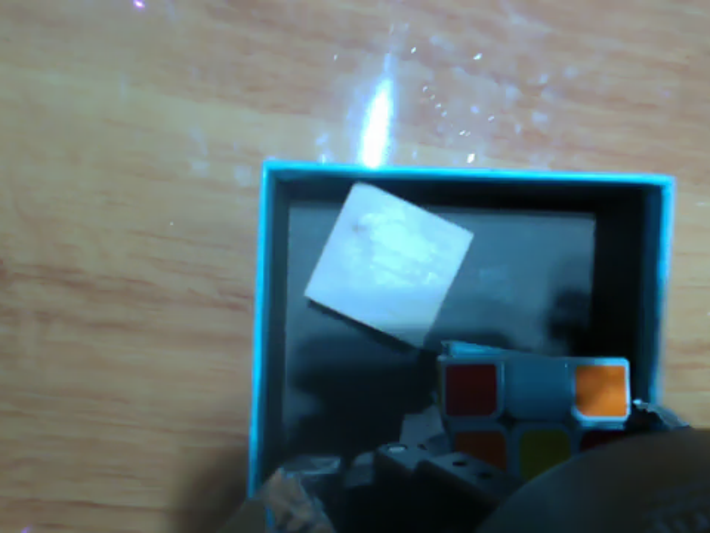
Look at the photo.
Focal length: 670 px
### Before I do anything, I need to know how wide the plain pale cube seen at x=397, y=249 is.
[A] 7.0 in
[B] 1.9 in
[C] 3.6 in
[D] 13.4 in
[B]

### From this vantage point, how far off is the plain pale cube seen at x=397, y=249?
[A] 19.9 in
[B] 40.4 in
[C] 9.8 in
[C]

